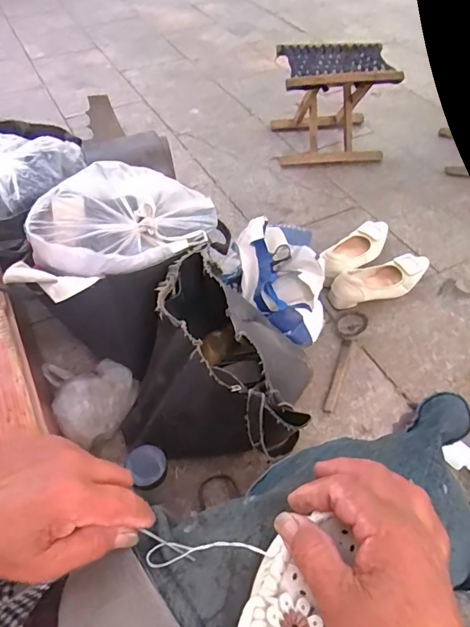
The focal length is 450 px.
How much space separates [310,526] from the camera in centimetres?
24.4

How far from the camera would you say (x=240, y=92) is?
142.4cm

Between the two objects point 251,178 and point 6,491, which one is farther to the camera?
point 251,178

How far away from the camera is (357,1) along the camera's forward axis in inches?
68.13

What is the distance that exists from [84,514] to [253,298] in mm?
542

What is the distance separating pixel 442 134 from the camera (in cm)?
129.7

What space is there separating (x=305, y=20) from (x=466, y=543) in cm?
190.0

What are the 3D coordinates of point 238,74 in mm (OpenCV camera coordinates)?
(11, -822, 1540)

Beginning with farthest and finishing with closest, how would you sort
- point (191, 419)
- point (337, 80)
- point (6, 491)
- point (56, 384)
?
point (337, 80)
point (56, 384)
point (191, 419)
point (6, 491)

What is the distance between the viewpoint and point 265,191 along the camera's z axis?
115.9 centimetres

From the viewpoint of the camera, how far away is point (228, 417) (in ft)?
1.93

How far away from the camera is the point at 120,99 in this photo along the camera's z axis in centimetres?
138.7

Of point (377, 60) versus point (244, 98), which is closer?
point (377, 60)

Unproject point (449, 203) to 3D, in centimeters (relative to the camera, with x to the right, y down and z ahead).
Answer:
(54.2, -27.9, 113.2)

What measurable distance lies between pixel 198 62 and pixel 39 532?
163.9cm

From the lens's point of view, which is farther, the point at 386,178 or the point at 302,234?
the point at 386,178

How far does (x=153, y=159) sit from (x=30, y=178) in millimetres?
353

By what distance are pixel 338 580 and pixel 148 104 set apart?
1.44 m

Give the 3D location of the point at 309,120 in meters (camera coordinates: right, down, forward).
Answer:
(0.210, -0.540, 1.256)

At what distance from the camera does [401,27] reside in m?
1.67

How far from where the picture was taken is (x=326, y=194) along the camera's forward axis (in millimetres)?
1133

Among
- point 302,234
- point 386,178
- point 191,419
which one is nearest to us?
point 191,419

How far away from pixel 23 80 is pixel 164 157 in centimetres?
95.0
